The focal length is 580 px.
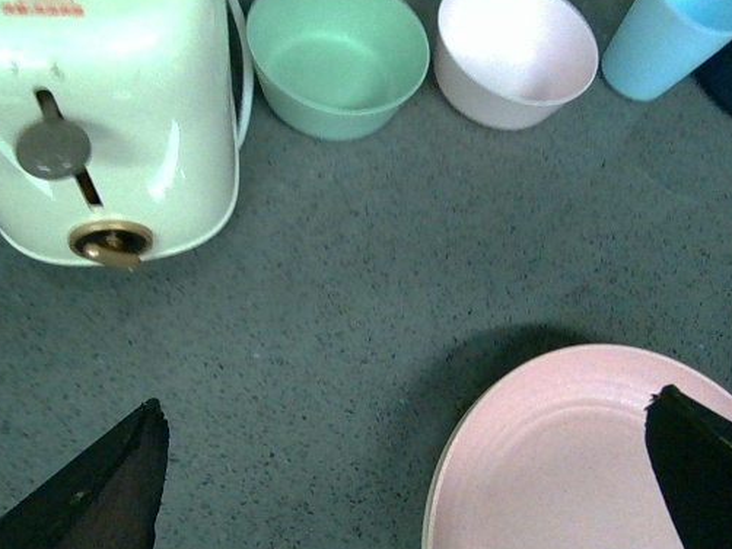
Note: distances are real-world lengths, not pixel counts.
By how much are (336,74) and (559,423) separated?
0.285 metres

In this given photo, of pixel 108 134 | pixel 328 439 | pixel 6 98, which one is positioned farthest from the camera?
pixel 328 439

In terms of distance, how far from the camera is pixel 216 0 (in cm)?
23.6

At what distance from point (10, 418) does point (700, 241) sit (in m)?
0.469

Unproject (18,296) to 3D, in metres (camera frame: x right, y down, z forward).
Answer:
(-0.194, 0.012, 0.317)

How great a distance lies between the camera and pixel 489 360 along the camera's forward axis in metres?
0.359

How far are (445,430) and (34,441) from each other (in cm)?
22.0

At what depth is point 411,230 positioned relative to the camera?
1.279ft

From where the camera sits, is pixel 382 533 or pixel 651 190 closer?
pixel 382 533

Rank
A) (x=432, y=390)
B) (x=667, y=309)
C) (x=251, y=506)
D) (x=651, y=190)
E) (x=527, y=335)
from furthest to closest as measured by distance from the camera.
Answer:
1. (x=651, y=190)
2. (x=667, y=309)
3. (x=527, y=335)
4. (x=432, y=390)
5. (x=251, y=506)

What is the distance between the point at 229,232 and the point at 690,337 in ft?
1.036

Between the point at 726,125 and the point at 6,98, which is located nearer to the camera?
the point at 6,98

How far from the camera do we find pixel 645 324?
15.59 inches

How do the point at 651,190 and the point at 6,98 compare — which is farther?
the point at 651,190

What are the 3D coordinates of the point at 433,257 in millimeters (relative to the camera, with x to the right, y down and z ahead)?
(44, -11, 385)

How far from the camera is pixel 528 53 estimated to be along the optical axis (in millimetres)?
469

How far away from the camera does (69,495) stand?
0.231ft

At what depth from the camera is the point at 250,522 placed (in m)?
0.292

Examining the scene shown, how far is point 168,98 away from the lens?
22.4 cm

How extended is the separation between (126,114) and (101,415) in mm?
164

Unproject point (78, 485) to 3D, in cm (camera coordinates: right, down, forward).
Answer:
(-3.7, 2.7, 7.2)

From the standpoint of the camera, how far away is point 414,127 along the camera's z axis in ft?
1.409

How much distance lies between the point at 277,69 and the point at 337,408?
0.246 meters
